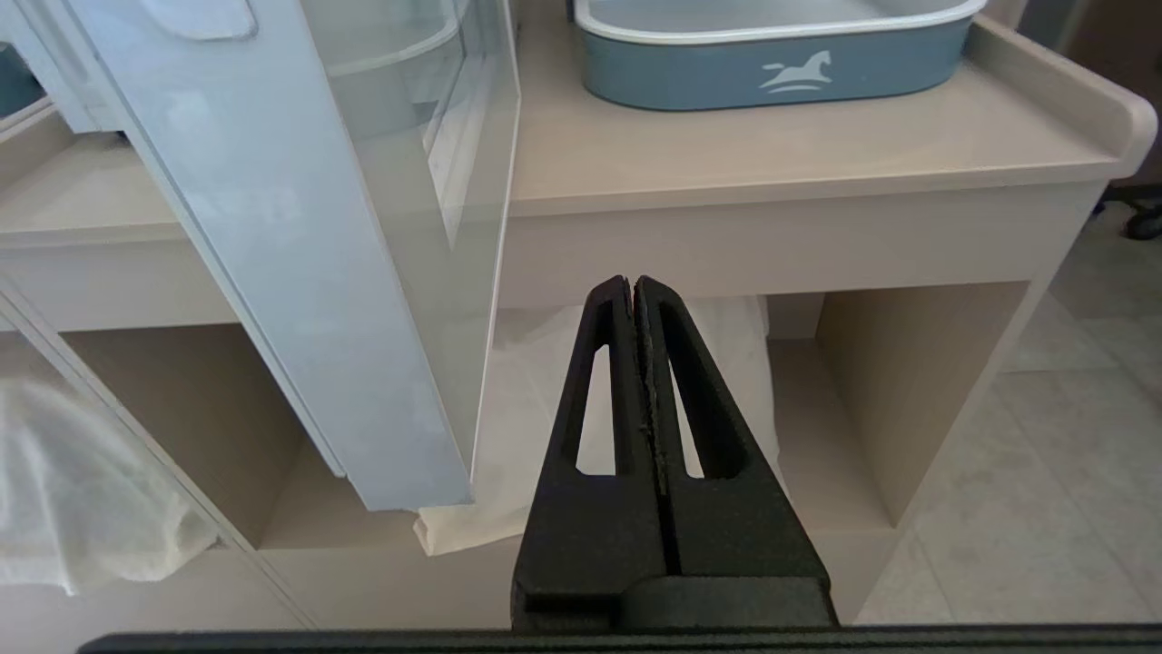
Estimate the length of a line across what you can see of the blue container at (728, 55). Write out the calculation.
True span ≈ 31.1 cm
Opposite edges: (585, 55), (960, 55)
Span in pixels = 960 − 585 = 375 px
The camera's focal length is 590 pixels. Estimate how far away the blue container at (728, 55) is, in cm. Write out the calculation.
Depth = focal length × true span / span in pixels = 590 × 31.1 / 375 = 48.9 cm
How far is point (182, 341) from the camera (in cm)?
65.1
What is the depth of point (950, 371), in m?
0.591
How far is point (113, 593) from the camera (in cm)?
83.9
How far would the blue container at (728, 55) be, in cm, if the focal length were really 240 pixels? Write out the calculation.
Depth = focal length × true span / span in pixels = 240 × 31.1 / 375 = 19.9 cm
